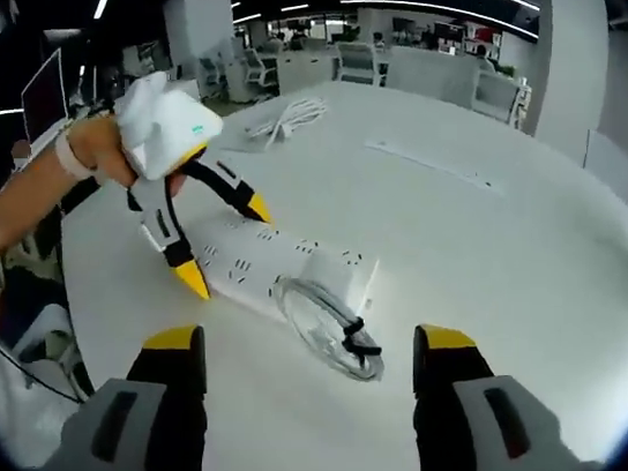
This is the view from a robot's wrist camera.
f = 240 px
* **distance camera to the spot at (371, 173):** 0.376 m.
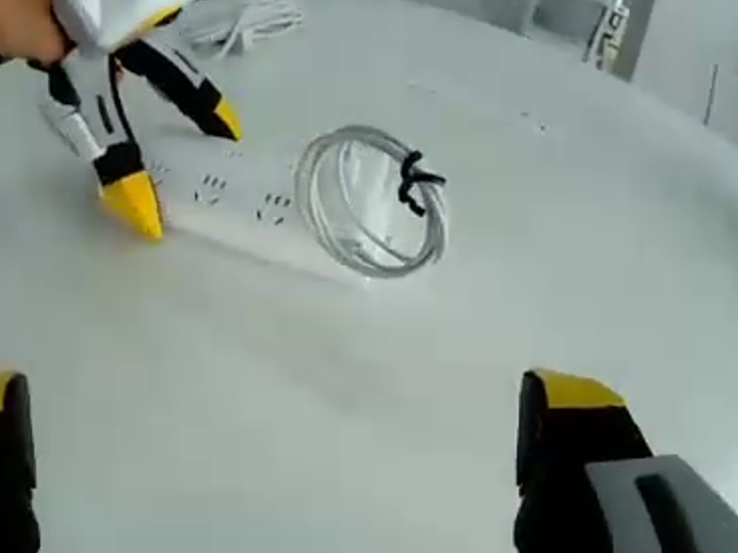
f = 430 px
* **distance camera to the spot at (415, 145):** 0.395 m.
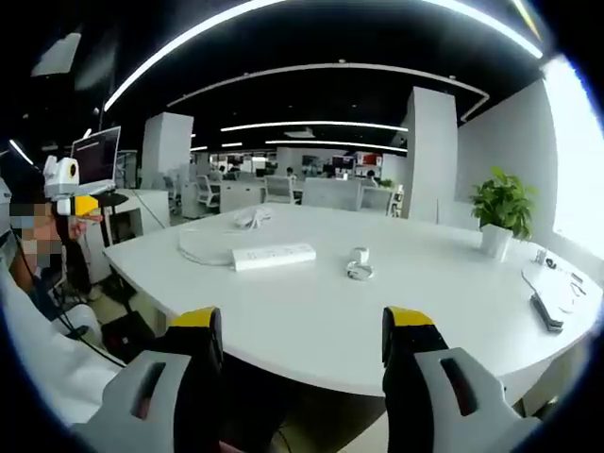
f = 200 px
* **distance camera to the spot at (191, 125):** 4.245 m.
